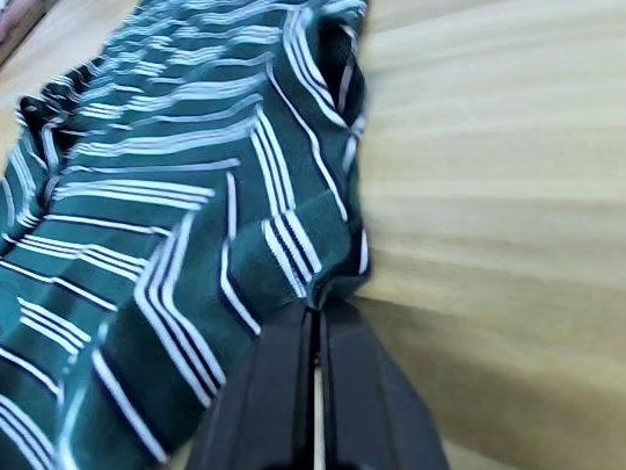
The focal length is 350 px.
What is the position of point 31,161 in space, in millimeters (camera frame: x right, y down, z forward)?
(-191, -49, 251)

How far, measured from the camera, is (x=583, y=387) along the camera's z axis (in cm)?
6.3

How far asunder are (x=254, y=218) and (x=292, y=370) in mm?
60

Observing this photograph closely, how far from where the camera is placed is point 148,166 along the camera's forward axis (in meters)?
0.179

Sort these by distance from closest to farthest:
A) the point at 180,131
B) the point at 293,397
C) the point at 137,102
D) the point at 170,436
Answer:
the point at 293,397 < the point at 170,436 < the point at 180,131 < the point at 137,102

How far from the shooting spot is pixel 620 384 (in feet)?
0.200

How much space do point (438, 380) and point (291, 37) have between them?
0.461 ft

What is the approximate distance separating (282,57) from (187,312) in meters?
0.105

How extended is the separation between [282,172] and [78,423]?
0.307 ft

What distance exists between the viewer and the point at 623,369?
0.062 m

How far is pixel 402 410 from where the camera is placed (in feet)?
0.199

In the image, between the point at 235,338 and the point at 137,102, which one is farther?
the point at 137,102

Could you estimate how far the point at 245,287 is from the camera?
102 millimetres

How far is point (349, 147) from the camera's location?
122 mm

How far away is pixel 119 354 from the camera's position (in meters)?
0.097

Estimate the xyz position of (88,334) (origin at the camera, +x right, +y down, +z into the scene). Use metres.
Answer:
(-0.081, 0.036, 0.126)

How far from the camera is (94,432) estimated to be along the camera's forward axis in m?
0.090

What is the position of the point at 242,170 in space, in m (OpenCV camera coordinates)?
(-0.025, -0.023, 0.130)

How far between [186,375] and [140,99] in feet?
0.665

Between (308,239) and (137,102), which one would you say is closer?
(308,239)

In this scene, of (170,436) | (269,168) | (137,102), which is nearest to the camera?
(170,436)

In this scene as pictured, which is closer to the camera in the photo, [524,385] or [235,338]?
[524,385]

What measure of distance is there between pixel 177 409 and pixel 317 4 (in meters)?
0.186
